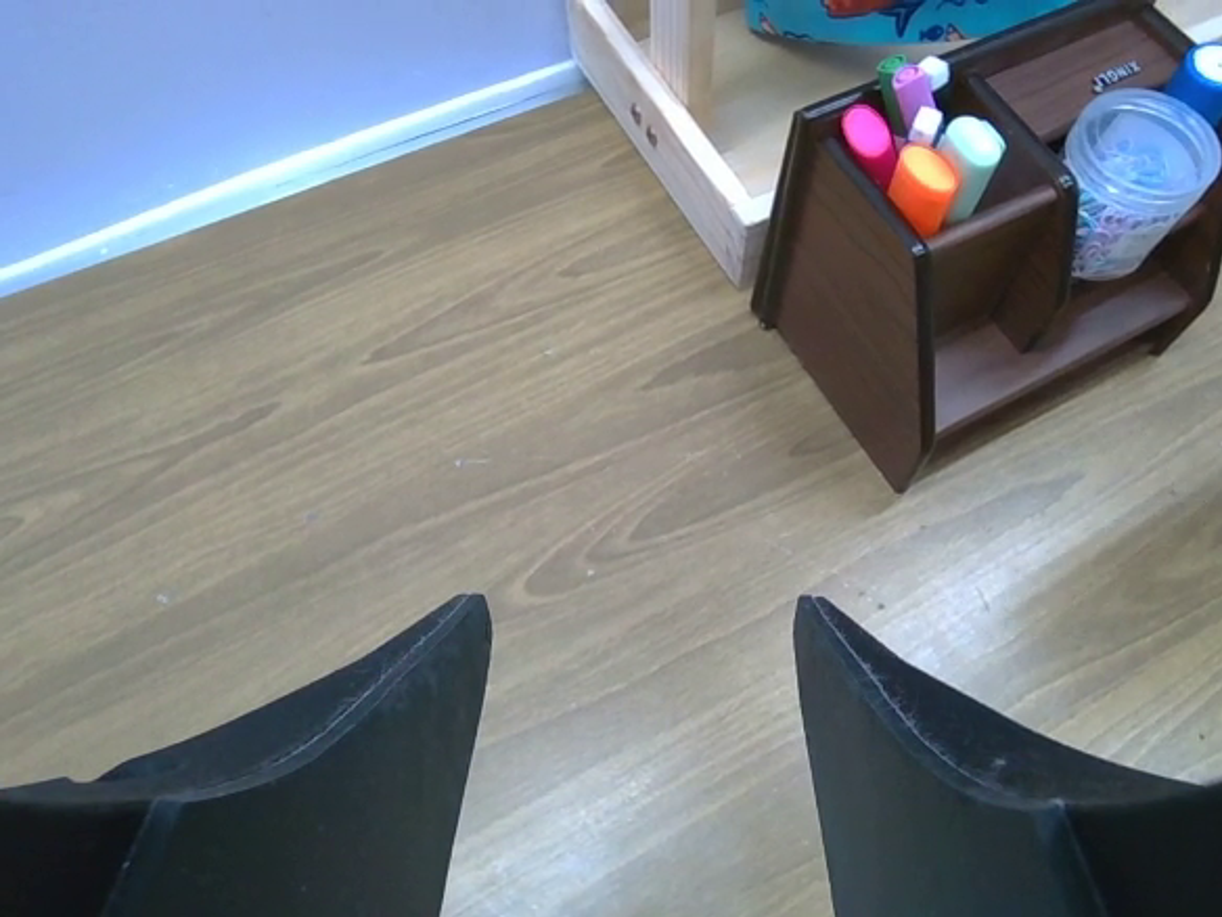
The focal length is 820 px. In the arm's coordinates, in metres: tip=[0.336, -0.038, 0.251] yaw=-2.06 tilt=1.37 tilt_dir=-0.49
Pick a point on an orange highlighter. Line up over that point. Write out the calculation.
Orange highlighter: at (923, 187)
Going straight down, the gripper lands at: (666, 809)
Gap right in the picture ≈ 0.101 m
Gap up in the picture ≈ 0.202 m
Picture right, in the arm's axes = (cos(yaw), sin(yaw)) = (cos(-2.06), sin(-2.06)) = (-0.470, -0.883)
Picture up, in the arm's axes = (-sin(yaw), cos(yaw)) = (0.883, -0.470)
Move = gap right * picture right + gap up * picture up = 0.101 * (-0.470, -0.883) + 0.202 * (0.883, -0.470) = (0.131, -0.184) m
Target = tip + move = (0.336, -0.038) + (0.131, -0.184) = (0.467, -0.222) m
Length of the move = sqrt(0.131^2 + (-0.184)^2) = 0.226 m
Lined up already (within 0.02 m)? 0.226 >= 0.02, so no
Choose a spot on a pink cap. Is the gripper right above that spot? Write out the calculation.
Pink cap: at (867, 135)
Going straight down, the gripper lands at: (666, 809)
Gap right in the picture ≈ 0.083 m
Gap up in the picture ≈ 0.235 m
Picture right, in the arm's axes = (cos(yaw), sin(yaw)) = (cos(-2.06), sin(-2.06)) = (-0.470, -0.883)
Picture up, in the arm's axes = (-sin(yaw), cos(yaw)) = (0.883, -0.470)
Move = gap right * picture right + gap up * picture up = 0.083 * (-0.470, -0.883) + 0.235 * (0.883, -0.470) = (0.168, -0.184) m
Target = tip + move = (0.336, -0.038) + (0.168, -0.184) = (0.504, -0.222) m
Length of the move = sqrt(0.168^2 + (-0.184)^2) = 0.249 m
Lined up (within 0.02 m)? 0.249 >= 0.02, so no
